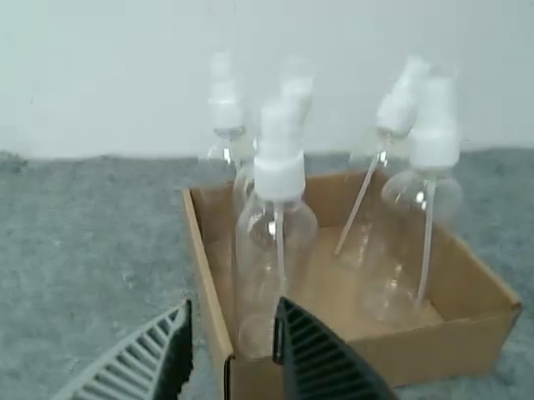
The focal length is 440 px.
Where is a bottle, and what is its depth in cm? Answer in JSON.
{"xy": [393, 271], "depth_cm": 27.8}
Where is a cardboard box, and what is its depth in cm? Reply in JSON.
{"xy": [456, 337], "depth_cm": 22.2}
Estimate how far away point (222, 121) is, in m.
0.256
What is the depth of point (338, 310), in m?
0.281
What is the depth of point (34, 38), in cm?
41.2
